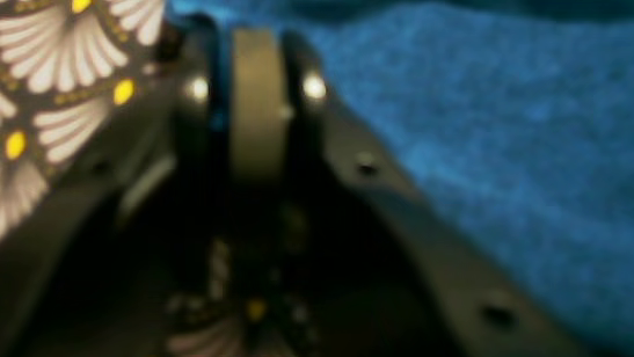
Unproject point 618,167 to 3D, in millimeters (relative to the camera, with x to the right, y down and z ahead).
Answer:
(72, -3, 163)

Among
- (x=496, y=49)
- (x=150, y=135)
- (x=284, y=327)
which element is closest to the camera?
(x=150, y=135)

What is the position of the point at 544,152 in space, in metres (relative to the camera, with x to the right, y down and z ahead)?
(0.054, -0.007, 0.161)

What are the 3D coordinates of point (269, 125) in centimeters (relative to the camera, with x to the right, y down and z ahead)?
(-0.8, -0.8, 9.7)

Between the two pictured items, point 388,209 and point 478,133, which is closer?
point 388,209

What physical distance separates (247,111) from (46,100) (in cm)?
6.9

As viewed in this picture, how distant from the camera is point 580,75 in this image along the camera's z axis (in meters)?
0.167

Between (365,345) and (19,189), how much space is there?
91mm

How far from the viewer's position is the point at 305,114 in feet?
0.317

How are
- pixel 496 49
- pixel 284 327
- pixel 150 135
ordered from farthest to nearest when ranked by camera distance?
pixel 496 49, pixel 284 327, pixel 150 135

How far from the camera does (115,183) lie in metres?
0.079

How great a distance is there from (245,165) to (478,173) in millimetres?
77

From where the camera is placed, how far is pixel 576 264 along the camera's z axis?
15.5 centimetres

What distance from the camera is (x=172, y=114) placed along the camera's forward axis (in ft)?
0.304

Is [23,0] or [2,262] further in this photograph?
[23,0]

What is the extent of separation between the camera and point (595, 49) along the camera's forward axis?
17.0 cm

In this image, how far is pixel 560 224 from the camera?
157mm

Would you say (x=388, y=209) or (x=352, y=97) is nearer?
(x=388, y=209)

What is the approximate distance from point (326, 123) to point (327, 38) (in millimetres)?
67

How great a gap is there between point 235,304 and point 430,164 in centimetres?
5.6

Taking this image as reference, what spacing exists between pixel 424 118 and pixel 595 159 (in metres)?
0.042

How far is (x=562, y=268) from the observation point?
0.506 ft

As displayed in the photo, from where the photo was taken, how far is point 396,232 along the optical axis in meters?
0.076
